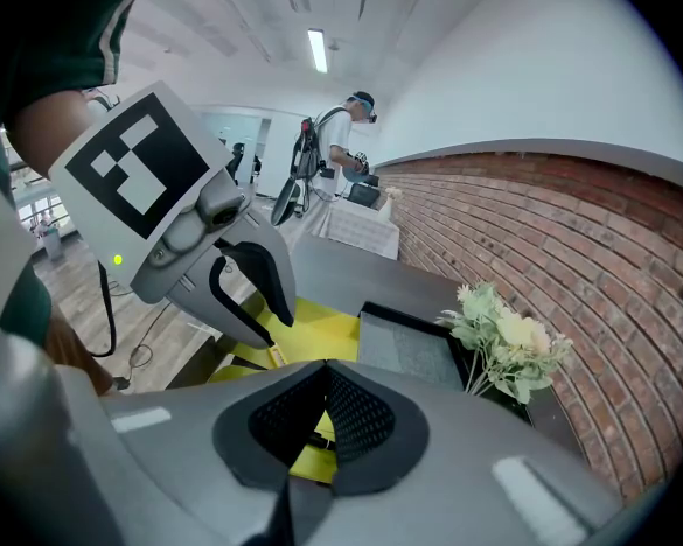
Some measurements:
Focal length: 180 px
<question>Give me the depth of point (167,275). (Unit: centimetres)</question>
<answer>8 centimetres</answer>
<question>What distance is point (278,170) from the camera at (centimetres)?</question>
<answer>337 centimetres</answer>
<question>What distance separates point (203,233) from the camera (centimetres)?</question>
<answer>9 centimetres</answer>
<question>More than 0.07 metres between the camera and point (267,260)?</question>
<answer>Yes</answer>
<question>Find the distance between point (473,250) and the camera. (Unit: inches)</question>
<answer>32 inches</answer>
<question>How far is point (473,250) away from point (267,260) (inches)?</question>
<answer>39 inches</answer>
